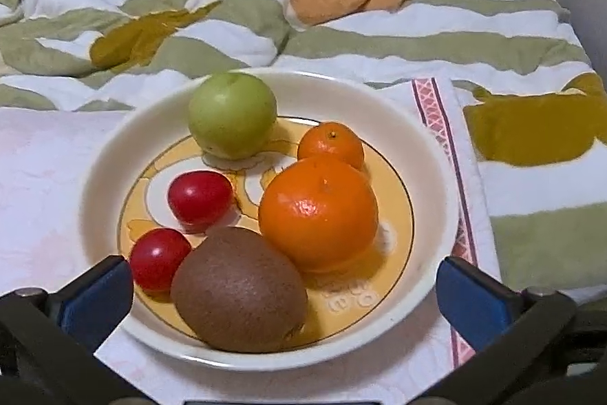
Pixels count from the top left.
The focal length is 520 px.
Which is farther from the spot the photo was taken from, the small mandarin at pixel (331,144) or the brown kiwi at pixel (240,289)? That would be the small mandarin.
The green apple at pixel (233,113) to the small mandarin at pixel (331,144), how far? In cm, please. Somewhere around 5.7 centimetres.
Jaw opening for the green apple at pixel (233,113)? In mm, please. roughly 52 millimetres
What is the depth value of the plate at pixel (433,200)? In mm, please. 259 millimetres, roughly.
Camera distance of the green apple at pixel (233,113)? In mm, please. Maybe 287 millimetres.
